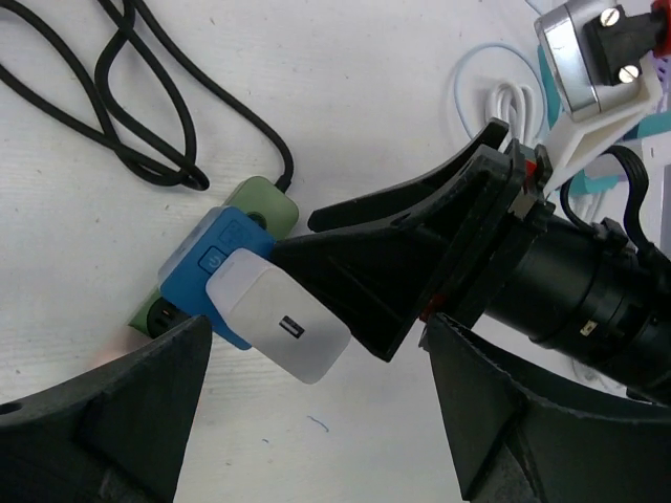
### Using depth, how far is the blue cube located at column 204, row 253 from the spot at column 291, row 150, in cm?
14

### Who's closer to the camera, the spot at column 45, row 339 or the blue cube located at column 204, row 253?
blue cube located at column 204, row 253

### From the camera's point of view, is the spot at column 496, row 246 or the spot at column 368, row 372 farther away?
spot at column 368, row 372

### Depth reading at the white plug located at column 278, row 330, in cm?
16

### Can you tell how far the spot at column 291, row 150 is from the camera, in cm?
32

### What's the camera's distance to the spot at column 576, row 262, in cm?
17

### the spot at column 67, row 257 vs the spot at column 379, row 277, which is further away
spot at column 67, row 257

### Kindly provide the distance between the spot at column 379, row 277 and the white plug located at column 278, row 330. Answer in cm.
5

